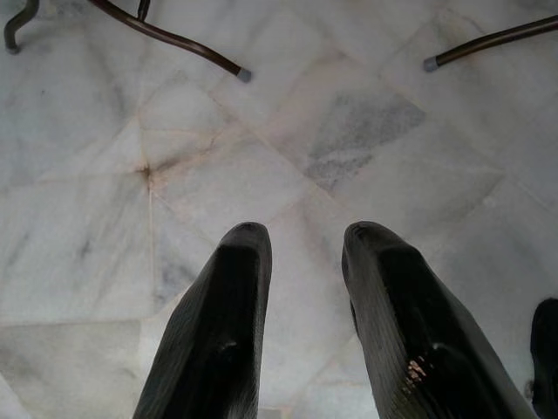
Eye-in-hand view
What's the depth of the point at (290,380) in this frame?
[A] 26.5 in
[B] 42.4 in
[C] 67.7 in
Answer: A
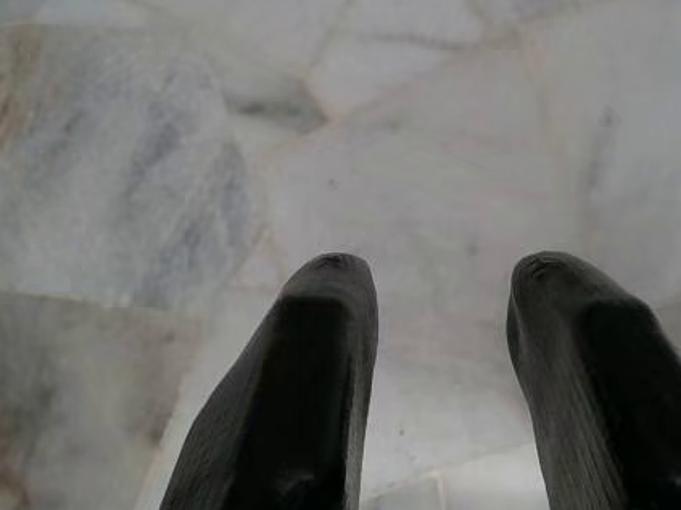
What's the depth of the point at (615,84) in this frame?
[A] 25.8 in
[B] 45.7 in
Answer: A
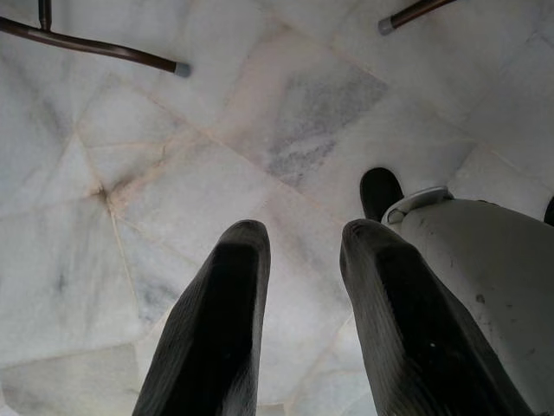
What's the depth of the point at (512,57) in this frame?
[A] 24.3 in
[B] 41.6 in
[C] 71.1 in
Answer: A
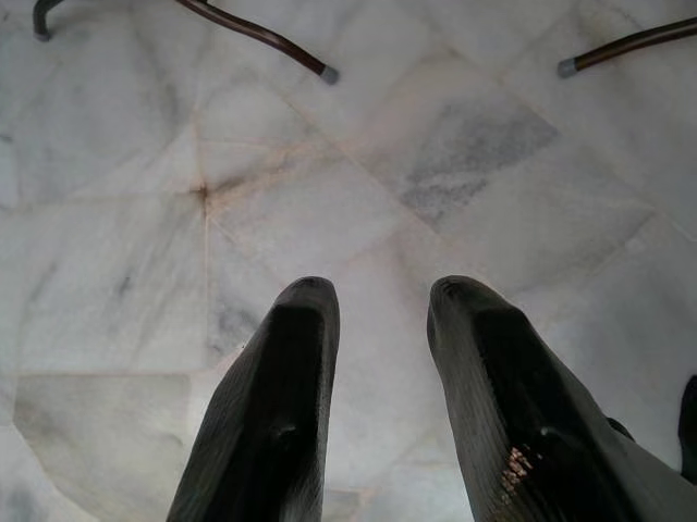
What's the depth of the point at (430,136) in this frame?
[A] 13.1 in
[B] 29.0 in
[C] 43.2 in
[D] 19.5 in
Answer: B
